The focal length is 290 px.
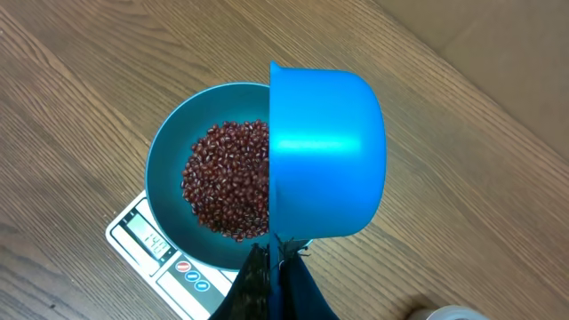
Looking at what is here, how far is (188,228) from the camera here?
0.27m

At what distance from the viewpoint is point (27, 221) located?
0.32 metres

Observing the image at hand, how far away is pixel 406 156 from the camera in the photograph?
0.39 metres

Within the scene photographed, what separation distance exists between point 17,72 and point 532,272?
2.290 ft

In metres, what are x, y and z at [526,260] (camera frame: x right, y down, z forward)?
(0.320, 0.134, 0.374)

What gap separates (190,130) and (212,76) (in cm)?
11.6

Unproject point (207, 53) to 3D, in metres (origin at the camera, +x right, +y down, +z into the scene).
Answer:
(-0.100, -0.141, 0.387)

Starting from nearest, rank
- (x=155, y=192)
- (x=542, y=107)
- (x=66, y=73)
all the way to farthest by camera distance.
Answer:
(x=155, y=192) < (x=66, y=73) < (x=542, y=107)

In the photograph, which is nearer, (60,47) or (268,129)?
(268,129)

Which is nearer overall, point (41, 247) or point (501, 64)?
point (41, 247)

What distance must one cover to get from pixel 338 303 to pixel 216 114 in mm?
257

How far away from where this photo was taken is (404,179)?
14.92 inches

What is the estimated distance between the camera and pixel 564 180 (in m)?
0.41

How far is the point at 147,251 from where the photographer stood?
31.1cm

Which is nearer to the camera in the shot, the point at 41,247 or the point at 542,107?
the point at 41,247

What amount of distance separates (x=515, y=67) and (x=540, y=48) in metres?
0.04

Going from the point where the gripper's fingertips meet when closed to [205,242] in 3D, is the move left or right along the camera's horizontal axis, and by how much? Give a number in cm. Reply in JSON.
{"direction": "left", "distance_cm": 7.2}

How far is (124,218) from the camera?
0.31 meters

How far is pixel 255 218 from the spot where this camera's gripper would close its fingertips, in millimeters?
205

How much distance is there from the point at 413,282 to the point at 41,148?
474 mm

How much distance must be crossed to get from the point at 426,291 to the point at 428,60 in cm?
31.8

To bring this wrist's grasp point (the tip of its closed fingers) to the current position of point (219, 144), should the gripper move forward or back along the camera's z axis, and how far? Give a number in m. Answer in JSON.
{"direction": "forward", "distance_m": 0.210}

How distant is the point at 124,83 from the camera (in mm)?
365

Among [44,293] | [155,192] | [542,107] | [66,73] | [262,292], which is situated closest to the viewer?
[262,292]

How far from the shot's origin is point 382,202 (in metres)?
0.37

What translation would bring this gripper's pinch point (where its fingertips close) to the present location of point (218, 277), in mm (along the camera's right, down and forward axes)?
(-68, 94, 214)

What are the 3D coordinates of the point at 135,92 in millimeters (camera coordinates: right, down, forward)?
(-185, -83, 363)
